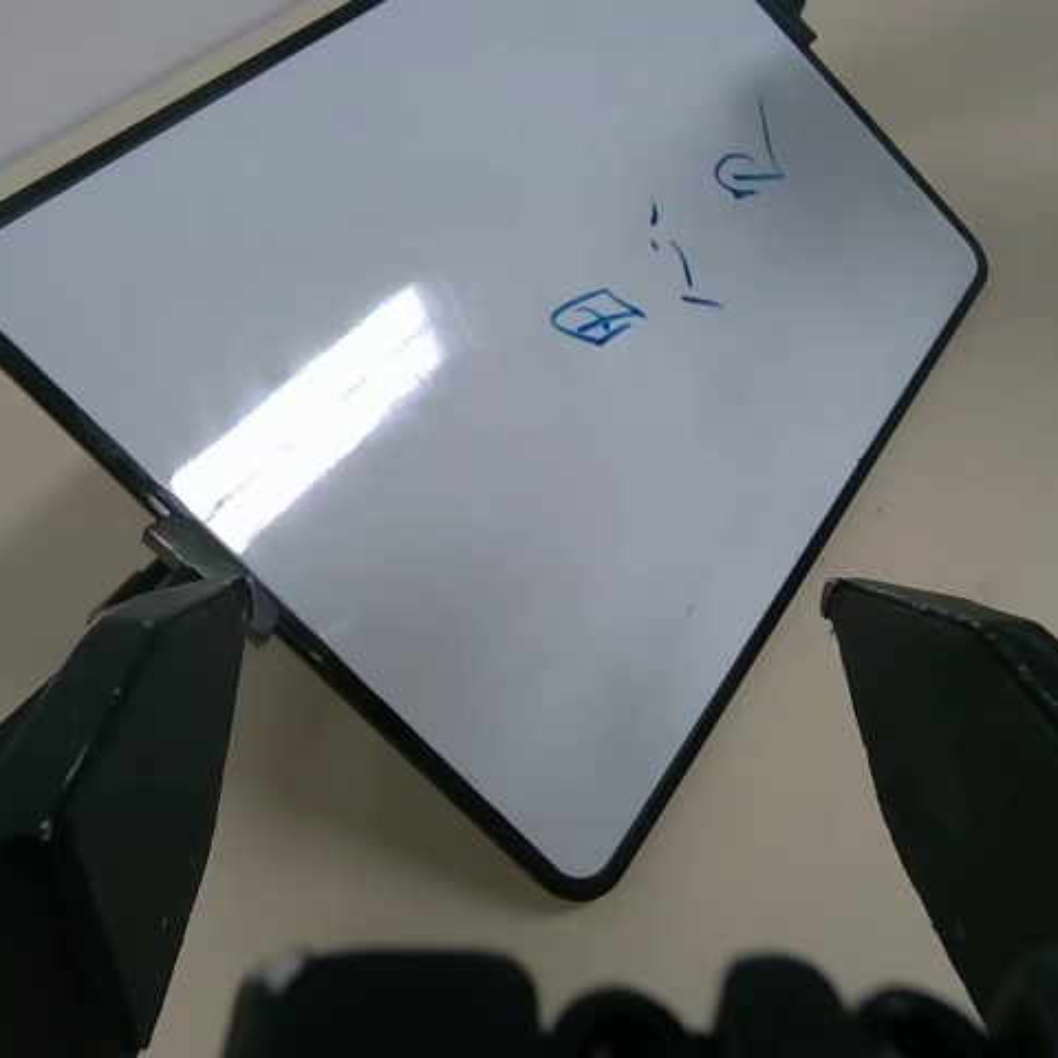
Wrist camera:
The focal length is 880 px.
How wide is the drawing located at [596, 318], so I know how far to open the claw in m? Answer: roughly 0.014 meters
